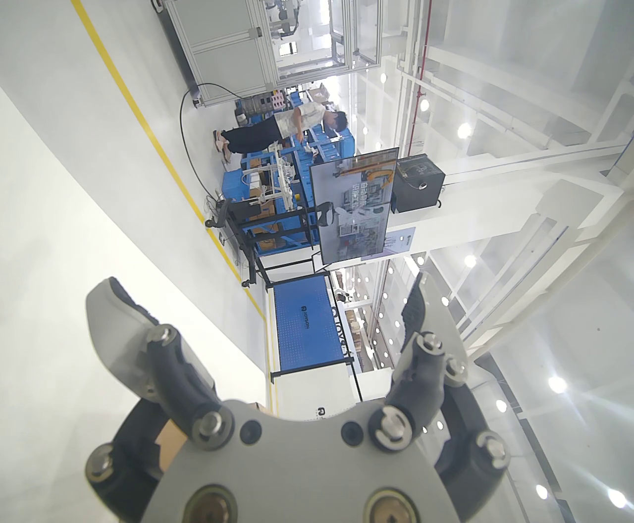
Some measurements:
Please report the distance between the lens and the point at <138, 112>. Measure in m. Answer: About 1.4 m.
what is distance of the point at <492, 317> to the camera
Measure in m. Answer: About 3.9 m.
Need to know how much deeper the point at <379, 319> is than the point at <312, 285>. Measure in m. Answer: About 2.3 m.
